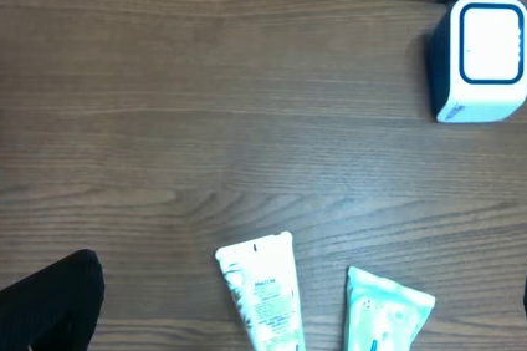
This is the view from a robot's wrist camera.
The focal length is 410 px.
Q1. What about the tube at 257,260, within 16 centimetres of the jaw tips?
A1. no

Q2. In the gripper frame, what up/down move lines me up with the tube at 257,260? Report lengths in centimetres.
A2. down 20.9 centimetres

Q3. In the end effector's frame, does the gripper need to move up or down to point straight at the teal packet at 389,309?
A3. down

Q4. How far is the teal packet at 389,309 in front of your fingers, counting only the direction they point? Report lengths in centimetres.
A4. 20.2 centimetres

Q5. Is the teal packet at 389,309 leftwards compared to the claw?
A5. no

